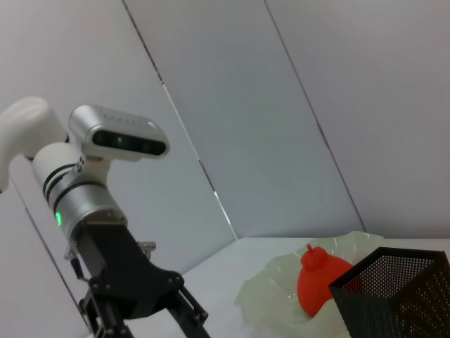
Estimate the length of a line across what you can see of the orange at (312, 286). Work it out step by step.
Actual size ≈ 7.7 cm
Endpoints: (302, 307), (330, 255)
Apparent size = √((330 - 302)² + (307 - 255)²) = 59 px
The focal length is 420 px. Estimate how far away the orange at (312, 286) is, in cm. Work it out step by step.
Depth = focal length · actual size / apparent size = 420 · 7.7 / 59 = 54.8 cm
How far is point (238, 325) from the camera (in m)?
0.632
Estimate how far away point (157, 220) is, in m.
0.998
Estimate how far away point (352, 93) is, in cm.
66.1
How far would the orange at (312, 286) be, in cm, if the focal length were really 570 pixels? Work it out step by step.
Depth = focal length · actual size / apparent size = 570 · 7.7 / 59 = 74.4 cm
